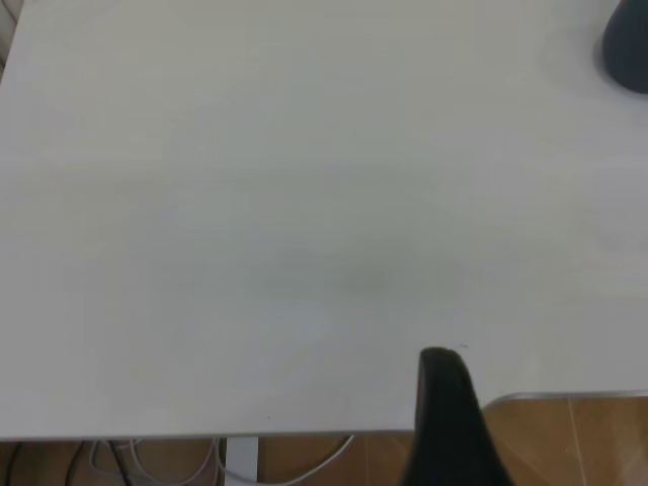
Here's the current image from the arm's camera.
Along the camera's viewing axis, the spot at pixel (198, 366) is 47 centimetres out.
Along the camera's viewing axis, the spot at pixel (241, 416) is 45 centimetres out.
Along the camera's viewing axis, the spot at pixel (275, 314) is 49 centimetres out.
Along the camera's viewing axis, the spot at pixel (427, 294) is 49 centimetres out.
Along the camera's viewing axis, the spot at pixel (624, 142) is 54 centimetres out.
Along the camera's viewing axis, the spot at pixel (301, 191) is 53 centimetres out.
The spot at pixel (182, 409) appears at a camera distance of 46 centimetres.
